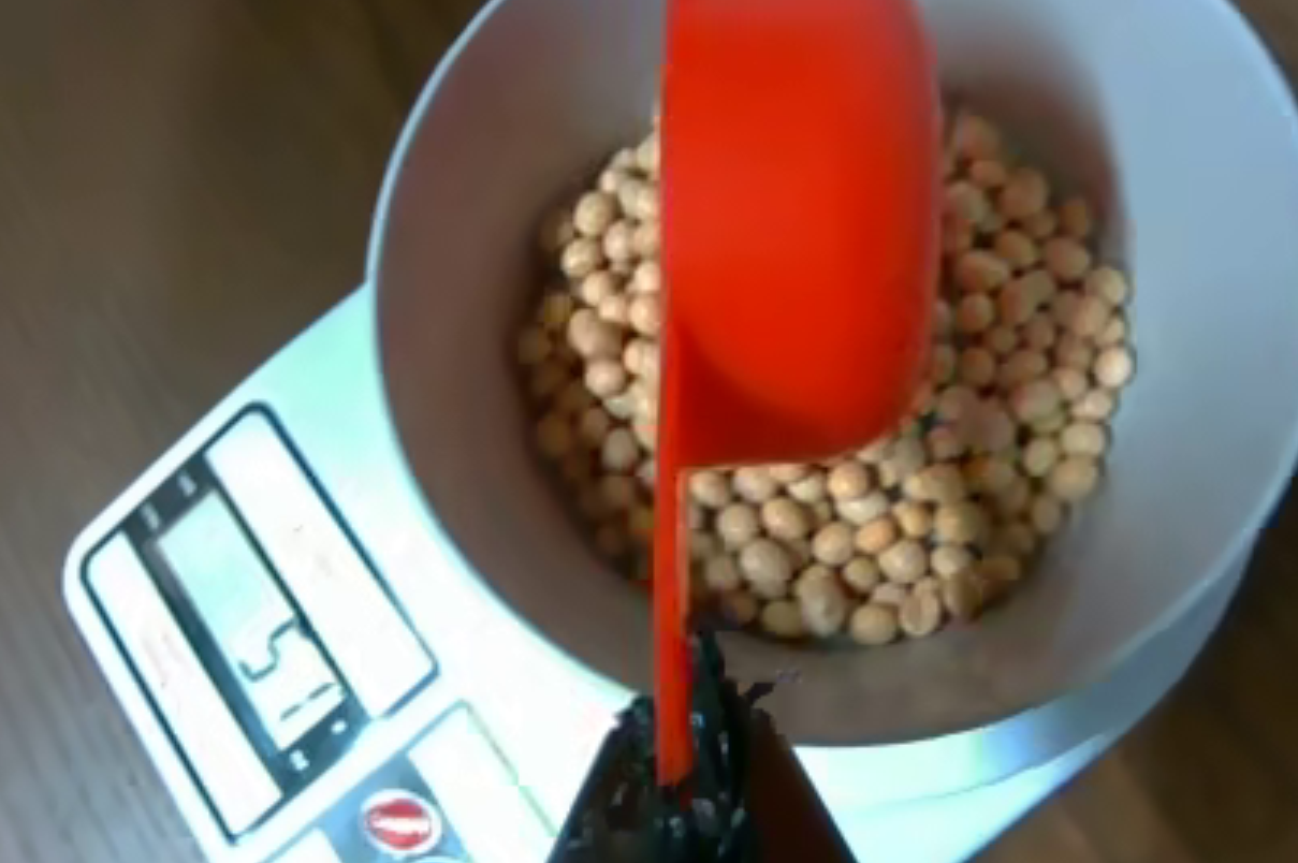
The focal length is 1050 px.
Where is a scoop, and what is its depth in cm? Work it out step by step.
Position in the image: (797, 127)
Edge pixels: (663, 223), (934, 226)
Size in the image = √((934 - 663)² + (226 - 223)²) = 271 px
Actual size ≈ 2.9 cm
Depth = focal length · actual size / size in the image = 1050 · 2.9 / 271 = 11.2 cm
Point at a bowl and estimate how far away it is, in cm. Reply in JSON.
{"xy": [1099, 49], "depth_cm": 14.2}
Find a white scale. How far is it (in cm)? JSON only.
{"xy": [368, 722], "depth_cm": 19.4}
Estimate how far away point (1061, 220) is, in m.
0.166
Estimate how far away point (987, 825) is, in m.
0.171
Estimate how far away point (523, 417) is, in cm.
16.6
